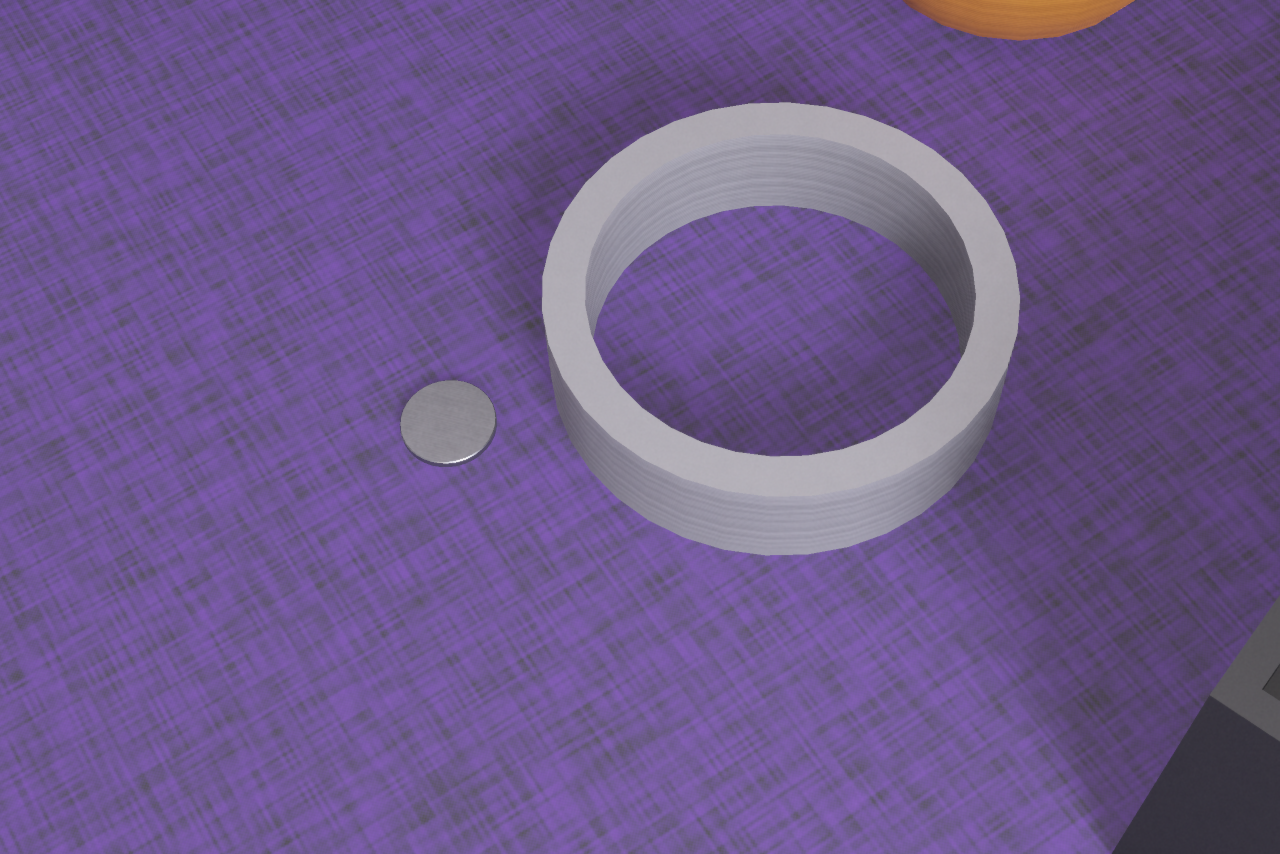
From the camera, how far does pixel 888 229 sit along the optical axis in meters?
0.392

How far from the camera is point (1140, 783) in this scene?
0.332 meters

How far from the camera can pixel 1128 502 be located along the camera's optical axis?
361 mm

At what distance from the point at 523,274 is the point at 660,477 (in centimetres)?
7.0

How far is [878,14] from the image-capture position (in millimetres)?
427

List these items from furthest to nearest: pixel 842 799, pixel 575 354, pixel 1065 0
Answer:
pixel 1065 0 > pixel 575 354 > pixel 842 799

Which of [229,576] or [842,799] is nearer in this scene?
[842,799]

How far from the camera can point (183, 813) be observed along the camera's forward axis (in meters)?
0.335

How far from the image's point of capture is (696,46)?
424mm

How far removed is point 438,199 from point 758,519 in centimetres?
11.1

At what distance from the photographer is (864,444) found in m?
0.342

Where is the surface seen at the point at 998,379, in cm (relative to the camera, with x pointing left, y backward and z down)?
(-6.7, -34.8, -0.9)

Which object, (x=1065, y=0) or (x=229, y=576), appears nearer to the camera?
(x=229, y=576)

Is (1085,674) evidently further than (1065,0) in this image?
No

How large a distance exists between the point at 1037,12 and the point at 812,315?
0.079m

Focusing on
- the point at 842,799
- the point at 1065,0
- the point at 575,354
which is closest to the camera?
the point at 842,799

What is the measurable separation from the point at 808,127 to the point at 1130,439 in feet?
0.297

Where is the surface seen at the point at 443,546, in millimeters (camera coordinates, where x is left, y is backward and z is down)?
(38, -361, 23)

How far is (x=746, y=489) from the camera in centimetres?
33.8

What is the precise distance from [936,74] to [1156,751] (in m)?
0.163

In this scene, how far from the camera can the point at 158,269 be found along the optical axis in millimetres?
396

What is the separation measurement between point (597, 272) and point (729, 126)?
4.1 cm

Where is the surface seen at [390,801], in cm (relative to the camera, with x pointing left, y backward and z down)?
(4.5, -33.5, 6.8)
